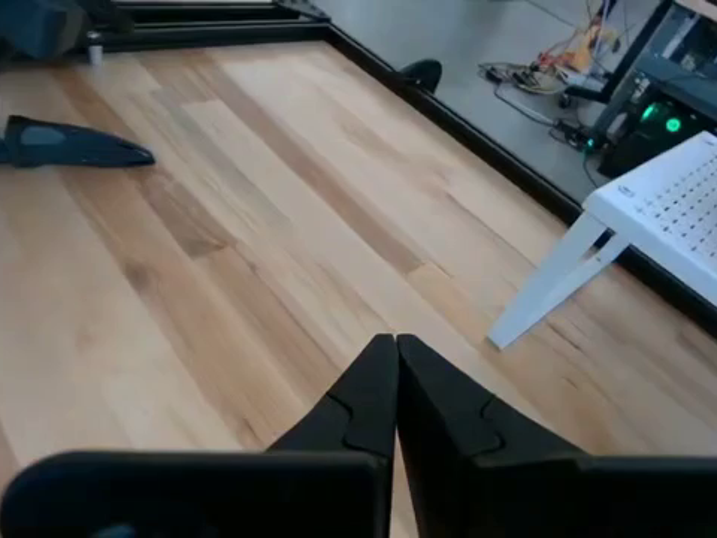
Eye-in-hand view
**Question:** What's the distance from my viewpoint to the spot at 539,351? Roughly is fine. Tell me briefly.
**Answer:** Close to 364 millimeters.

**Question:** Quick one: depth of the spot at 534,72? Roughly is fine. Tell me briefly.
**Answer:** Somewhere near 3486 millimeters.

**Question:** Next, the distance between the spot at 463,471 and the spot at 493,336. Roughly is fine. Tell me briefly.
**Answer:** I'd say 300 millimeters.

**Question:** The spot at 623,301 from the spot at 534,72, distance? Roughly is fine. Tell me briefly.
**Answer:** Roughly 3510 millimeters in a straight line.

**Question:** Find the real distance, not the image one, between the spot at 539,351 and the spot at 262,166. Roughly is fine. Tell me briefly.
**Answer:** Looks like 273 millimeters.

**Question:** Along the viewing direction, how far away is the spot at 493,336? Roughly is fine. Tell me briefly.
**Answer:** Its depth is about 348 millimeters.

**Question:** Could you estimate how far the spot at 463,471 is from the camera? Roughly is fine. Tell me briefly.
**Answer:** Estimated at 61 millimeters.

